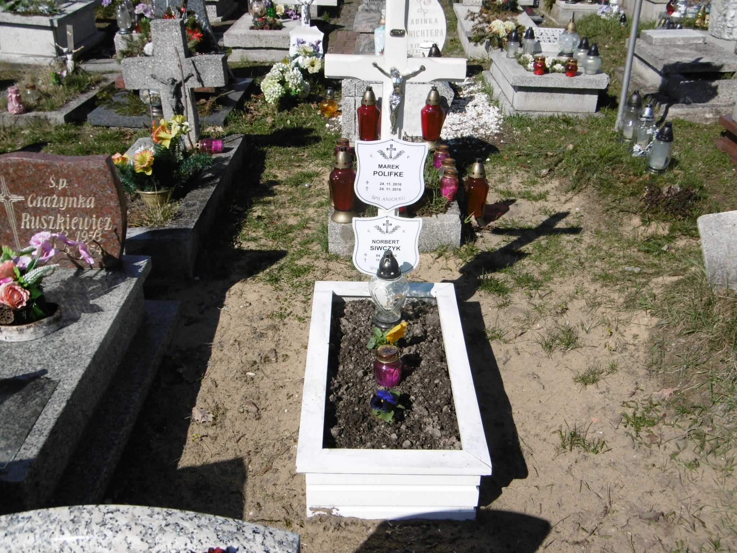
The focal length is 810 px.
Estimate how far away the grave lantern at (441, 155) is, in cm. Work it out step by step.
Edges: (439, 144), (439, 168)
True size ≈ 11.7 cm
Size in the image = 168 - 144 = 24 px
Depth = focal length * true size / size in the image = 810 * 11.7 / 24 = 394.9 cm
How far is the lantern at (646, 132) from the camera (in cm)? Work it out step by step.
Edges: (653, 108), (632, 154)
True size ≈ 29.0 cm
Size in the image = sqrt((653 - 632)^2 + (154 - 108)^2) = 51 px
Depth = focal length * true size / size in the image = 810 * 29.0 / 51 = 460.6 cm
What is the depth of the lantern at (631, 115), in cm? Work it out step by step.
Edges: (638, 91), (623, 140)
True size ≈ 31.3 cm
Size in the image = sqrt((638 - 623)^2 + (140 - 91)^2) = 51 px
Depth = focal length * true size / size in the image = 810 * 31.3 / 51 = 497.1 cm
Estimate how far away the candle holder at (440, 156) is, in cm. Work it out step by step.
Edges: (439, 144), (439, 168)
True size ≈ 11.6 cm
Size in the image = 168 - 144 = 24 px
Depth = focal length * true size / size in the image = 810 * 11.6 / 24 = 391.5 cm
